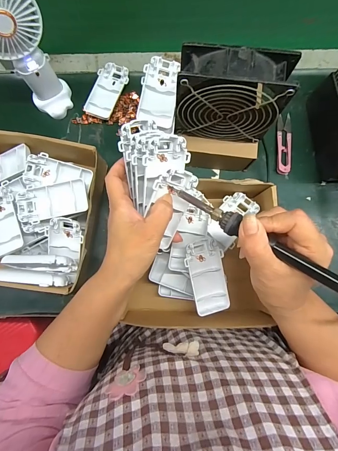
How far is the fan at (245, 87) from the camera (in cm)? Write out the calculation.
Endpoints: (177, 91), (296, 91)
Actual size ≈ 14.4 cm
Size in pixels = 296 - 177 = 119 px
Focal length ≈ 260 px
Depth = focal length · actual size / size in pixels = 260 · 14.4 / 119 = 31.5 cm
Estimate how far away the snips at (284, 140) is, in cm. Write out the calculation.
Endpoints: (287, 113), (286, 175)
Actual size ≈ 10.0 cm
Size in pixels = √((287 - 286)² + (175 - 113)²) = 62 px
Depth = focal length · actual size / size in pixels = 260 · 10.0 / 62 = 41.9 cm
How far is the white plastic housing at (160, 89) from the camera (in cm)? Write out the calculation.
Endpoints: (170, 60), (159, 128)
Actual size ≈ 8.9 cm
Size in pixels = √((170 - 159)² + (128 - 60)²) = 69 px
Depth = focal length · actual size / size in pixels = 260 · 8.9 / 69 = 33.5 cm
